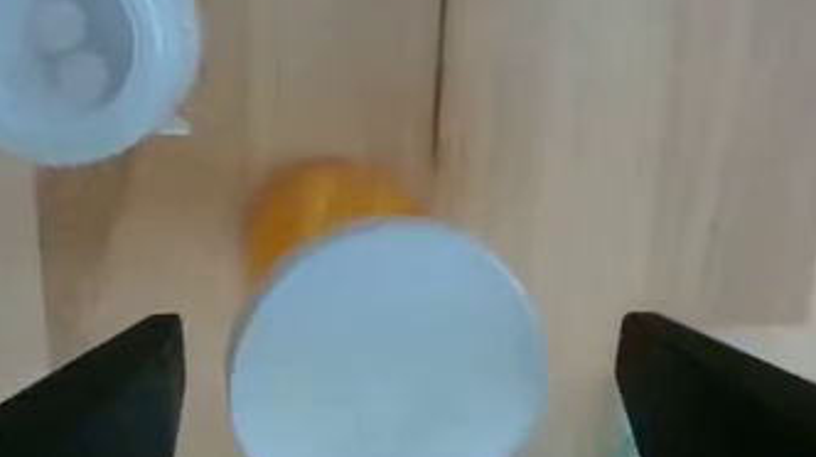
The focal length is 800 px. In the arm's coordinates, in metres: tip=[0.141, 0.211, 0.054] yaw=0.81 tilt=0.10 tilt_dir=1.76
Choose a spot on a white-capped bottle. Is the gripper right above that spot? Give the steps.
White-capped bottle: pixel (60, 35)
Where the gripper would land: (398, 283)
Error right in the picture: about -0.053 m
Error up in the picture: about 0.042 m
Picture right, in the arm's axes = (cos(yaw), sin(yaw)) = (cos(0.81), sin(0.81)) = (0.689, 0.724)
Picture up, in the arm's axes = (-sin(yaw), cos(yaw)) = (-0.724, 0.689)
Move = error right * picture right + error up * picture up = -0.053 * (0.689, 0.724) + 0.042 * (-0.724, 0.689) = (-0.067, -0.009) m
Goal = tip + move = (0.141, 0.211) + (-0.067, -0.009) = (0.074, 0.202) m
Length of the move = sqrt((-0.067)^2 + (-0.009)^2) = 0.068 m
Lined up (within 0.02 m)? 0.068 >= 0.02, so no
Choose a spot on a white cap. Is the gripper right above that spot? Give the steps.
White cap: pixel (389, 374)
Where the gripper would land: (398, 283)
Error right in the picture: about -0.002 m
Error up in the picture: about -0.016 m
Picture right, in the arm's axes = (cos(yaw), sin(yaw)) = (cos(0.81), sin(0.81)) = (0.689, 0.724)
Picture up, in the arm's axes = (-sin(yaw), cos(yaw)) = (-0.724, 0.689)
Move = error right * picture right + error up * picture up = -0.002 * (0.689, 0.724) + (-0.016) * (-0.724, 0.689) = (0.010, -0.012) m
Goal = tip + move = (0.141, 0.211) + (0.010, -0.012) = (0.151, 0.199) m
Length of the move = sqrt(0.010^2 + (-0.012)^2) = 0.016 m
Lined up (within 0.02 m)? 0.016 < 0.02, so yes
